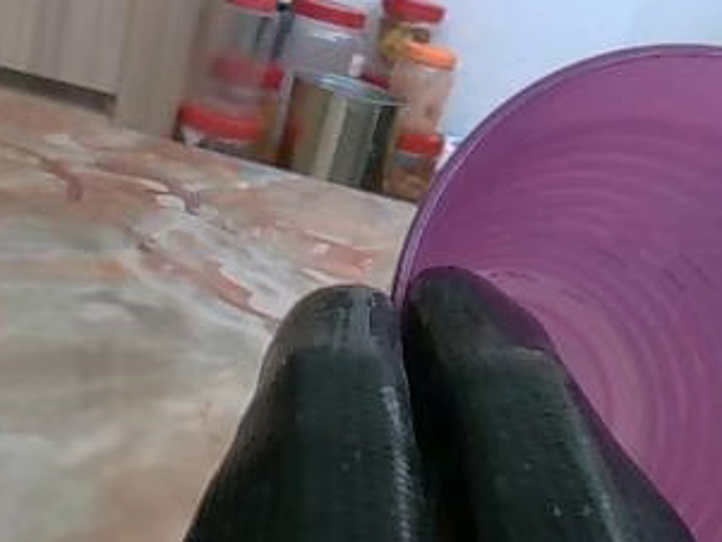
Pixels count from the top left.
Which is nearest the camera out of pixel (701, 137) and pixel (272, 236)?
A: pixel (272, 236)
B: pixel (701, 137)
B
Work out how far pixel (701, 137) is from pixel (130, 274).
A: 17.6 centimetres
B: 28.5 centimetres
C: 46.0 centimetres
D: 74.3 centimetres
C
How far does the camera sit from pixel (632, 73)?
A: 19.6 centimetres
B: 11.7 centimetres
B
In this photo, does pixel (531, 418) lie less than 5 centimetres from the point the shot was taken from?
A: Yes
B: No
B
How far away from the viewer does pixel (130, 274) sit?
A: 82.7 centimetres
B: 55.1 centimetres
B
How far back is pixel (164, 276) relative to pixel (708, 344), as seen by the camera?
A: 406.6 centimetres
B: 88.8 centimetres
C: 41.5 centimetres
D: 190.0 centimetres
C
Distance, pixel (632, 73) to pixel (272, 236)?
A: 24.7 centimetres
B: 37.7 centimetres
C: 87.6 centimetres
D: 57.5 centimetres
D
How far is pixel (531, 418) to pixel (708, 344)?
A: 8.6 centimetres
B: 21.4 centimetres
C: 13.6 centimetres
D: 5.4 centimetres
A
